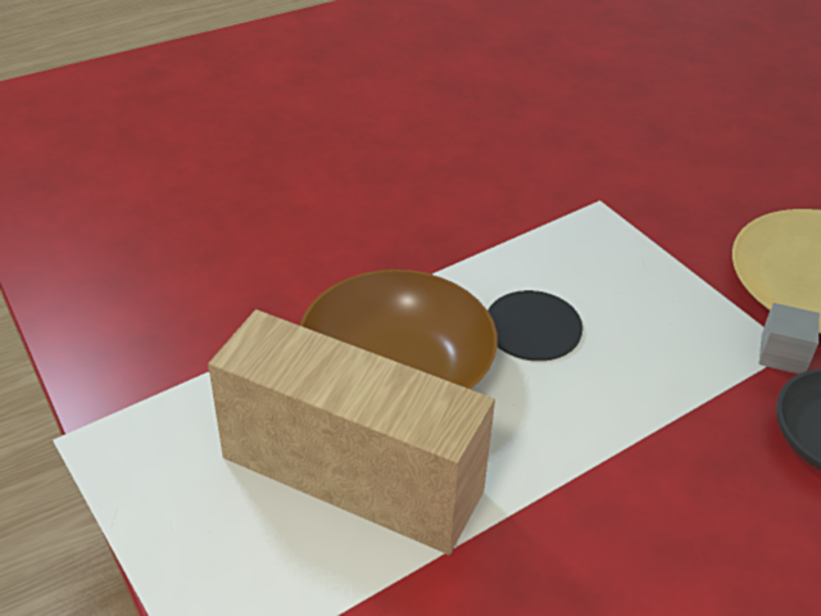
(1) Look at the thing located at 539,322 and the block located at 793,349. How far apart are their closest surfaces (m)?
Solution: 0.161 metres
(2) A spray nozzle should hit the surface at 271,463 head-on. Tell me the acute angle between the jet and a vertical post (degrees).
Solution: 90 degrees
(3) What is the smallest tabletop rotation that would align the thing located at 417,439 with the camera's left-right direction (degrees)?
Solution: 26 degrees
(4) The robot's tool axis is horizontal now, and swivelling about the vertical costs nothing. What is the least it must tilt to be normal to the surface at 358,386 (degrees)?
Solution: 90 degrees
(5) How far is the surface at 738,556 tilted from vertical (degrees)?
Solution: 90 degrees
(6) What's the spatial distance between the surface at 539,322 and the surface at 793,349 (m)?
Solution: 0.226 metres
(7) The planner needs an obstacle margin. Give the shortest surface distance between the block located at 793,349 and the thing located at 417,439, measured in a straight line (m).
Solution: 0.298 metres
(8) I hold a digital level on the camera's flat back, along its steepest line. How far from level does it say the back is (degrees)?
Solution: 47 degrees
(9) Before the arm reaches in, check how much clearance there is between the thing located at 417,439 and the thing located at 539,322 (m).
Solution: 0.152 metres
